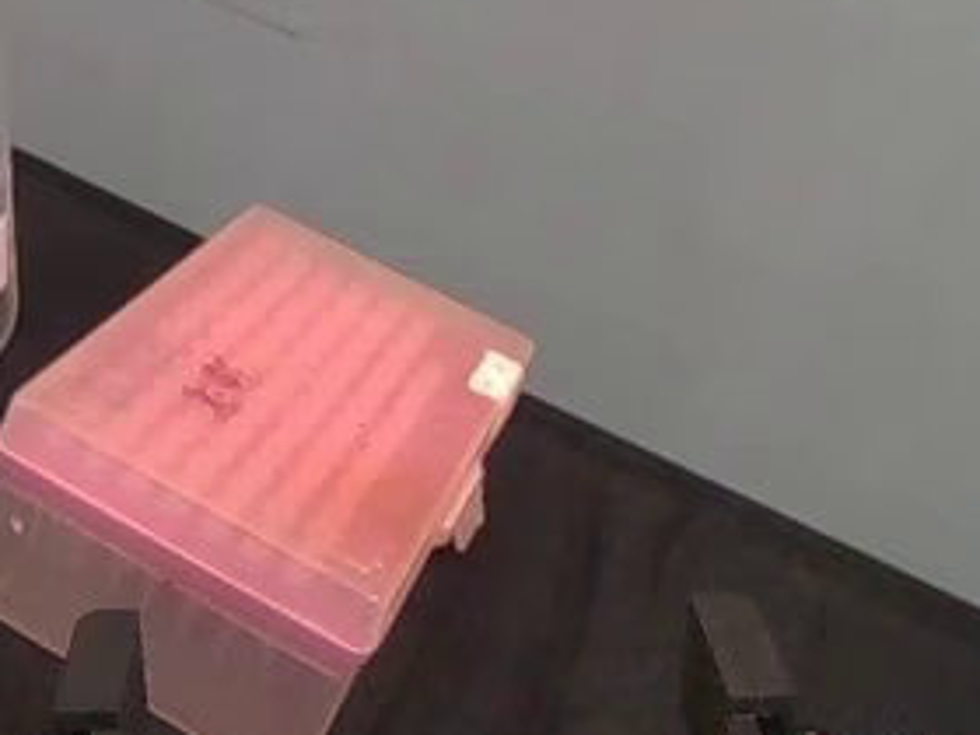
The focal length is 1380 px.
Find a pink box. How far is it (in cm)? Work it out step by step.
Position in the image: (246, 460)
Edges: (64, 357), (417, 572)
Span in the image = sqrt((417 - 64)^2 + (572 - 357)^2) = 413 px
Real span ≈ 8.4 cm
Depth = focal length * real span / span in the image = 1380 * 8.4 / 413 = 28.1 cm
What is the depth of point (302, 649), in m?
0.261
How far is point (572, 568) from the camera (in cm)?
36.7
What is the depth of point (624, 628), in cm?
35.4
